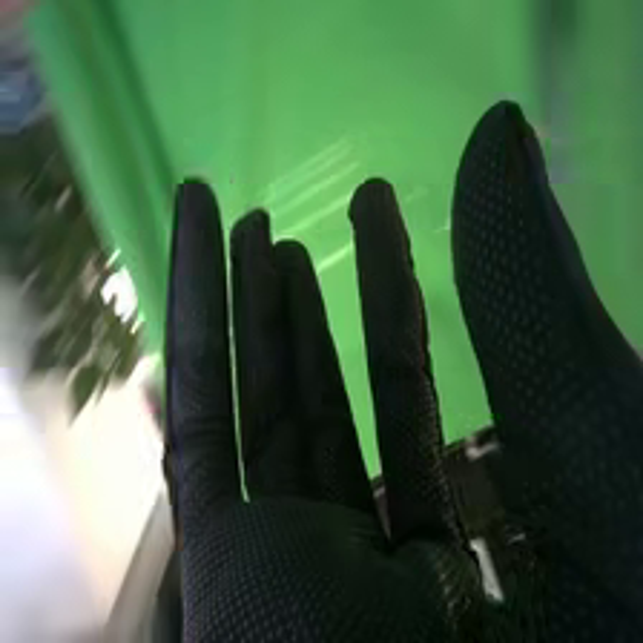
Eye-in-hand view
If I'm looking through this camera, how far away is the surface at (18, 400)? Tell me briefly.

2390 millimeters.

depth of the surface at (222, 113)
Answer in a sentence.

I'd estimate 1052 millimeters.

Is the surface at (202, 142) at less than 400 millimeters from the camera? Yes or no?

no

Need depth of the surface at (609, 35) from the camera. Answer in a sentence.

I'd estimate 1022 millimeters.

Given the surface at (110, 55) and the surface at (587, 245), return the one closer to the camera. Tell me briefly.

The surface at (110, 55).

